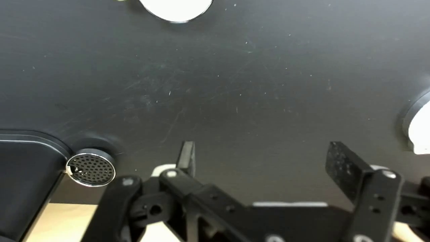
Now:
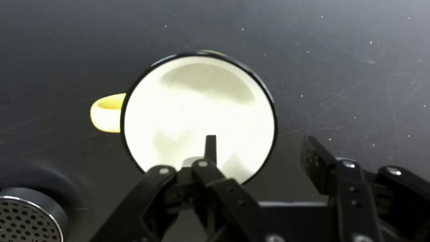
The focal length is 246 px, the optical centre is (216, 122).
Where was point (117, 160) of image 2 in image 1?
[130, 125]
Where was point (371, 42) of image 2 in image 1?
[246, 42]
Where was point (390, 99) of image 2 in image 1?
[266, 68]
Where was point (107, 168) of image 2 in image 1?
[126, 131]
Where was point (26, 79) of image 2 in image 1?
[72, 94]
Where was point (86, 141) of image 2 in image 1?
[111, 119]
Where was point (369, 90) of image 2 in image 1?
[253, 66]
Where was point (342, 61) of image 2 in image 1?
[234, 54]
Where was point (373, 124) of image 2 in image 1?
[261, 82]
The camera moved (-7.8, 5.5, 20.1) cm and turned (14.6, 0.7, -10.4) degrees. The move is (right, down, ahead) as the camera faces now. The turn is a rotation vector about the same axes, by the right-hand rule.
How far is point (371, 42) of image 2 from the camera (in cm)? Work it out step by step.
Match in image 1: (246, 42)
Lens distortion: small
Corrected for the turn = (246, 42) rotated by (-14.6, -0.7, 10.4) degrees = (249, 113)
Parallax in x = 249 - 371 = -122 px
Pixels from centre = 249 - 216 = 33 px
Depth = (focal length · move right - pixels from centre · move ahead) / parallax = (246 · (-7.8) - 33 · 20.1) / (-122) = (-1918.8 - 663.3) / (-122) = -2582.1 / (-122) = 21.2 cm
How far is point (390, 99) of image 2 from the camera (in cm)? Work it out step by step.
Match in image 1: (266, 68)
Lens distortion: small
Corrected for the turn = (266, 68) rotated by (-14.6, -0.7, 10.4) degrees = (265, 141)
Parallax in x = 265 - 390 = -125 px
Pixels from centre = 265 - 216 = 49 px
Depth = (focal length · move right - pixels from centre · move ahead) / parallax = (246 · (-7.8) - 49 · 20.1) / (-125) = (-1918.8 - 984.9) / (-125) = -2903.7 / (-125) = 23.2 cm
